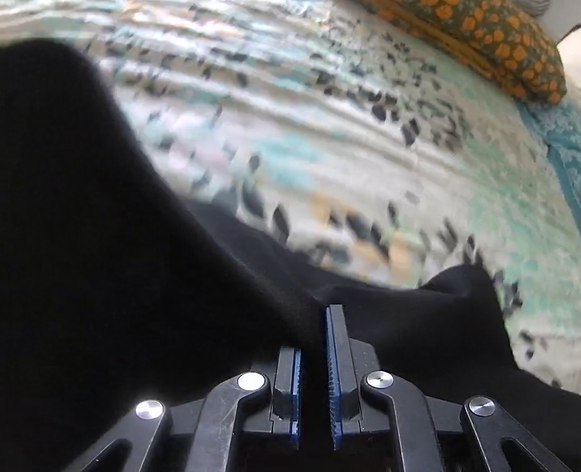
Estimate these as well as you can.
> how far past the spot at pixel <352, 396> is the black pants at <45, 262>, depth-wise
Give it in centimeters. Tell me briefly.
Around 3.3 cm, I think.
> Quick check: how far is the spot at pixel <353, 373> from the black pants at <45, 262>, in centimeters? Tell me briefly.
They're about 11.7 cm apart.
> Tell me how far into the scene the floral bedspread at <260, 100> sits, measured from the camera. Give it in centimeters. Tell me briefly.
I'd estimate 34.4 cm.
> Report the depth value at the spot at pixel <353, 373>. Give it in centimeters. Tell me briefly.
Estimated at 7.7 cm.
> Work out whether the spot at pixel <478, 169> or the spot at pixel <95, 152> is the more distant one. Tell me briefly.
The spot at pixel <478, 169> is farther.
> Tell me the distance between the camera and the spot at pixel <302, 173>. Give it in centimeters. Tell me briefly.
31.2 cm.
